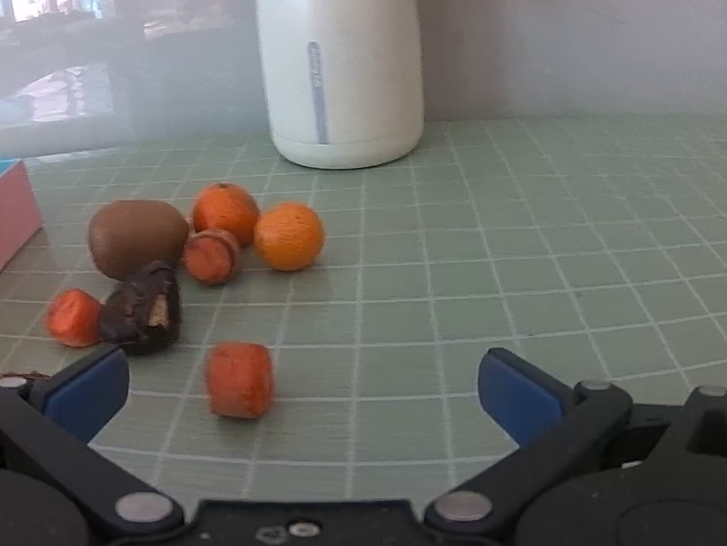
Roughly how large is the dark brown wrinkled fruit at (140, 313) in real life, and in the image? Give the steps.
Real size ~ 4.2 cm
Endpoints: (140, 270), (140, 355)
Size in pixels = 355 - 270 = 85 px
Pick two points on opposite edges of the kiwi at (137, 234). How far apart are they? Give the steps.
Real size ~ 5.9 cm
Endpoints: (90, 250), (186, 219)
Size in pixels = sqrt((186 - 90)**2 + (250 - 219)**2) = 101 px
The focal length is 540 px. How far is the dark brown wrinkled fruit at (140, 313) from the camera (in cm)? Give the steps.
Depth = focal length * real size / size in pixels = 540 * 4.2 / 85 = 26.7 cm
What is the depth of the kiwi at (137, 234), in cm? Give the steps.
Depth = focal length * real size / size in pixels = 540 * 5.9 / 101 = 31.5 cm
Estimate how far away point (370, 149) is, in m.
0.414
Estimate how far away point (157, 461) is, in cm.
19.5
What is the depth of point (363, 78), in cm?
39.0
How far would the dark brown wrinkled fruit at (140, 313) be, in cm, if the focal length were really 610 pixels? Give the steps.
Depth = focal length * real size / size in pixels = 610 * 4.2 / 85 = 30.1 cm
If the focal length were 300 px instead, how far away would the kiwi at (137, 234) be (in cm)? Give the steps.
Depth = focal length * real size / size in pixels = 300 * 5.9 / 101 = 17.5 cm
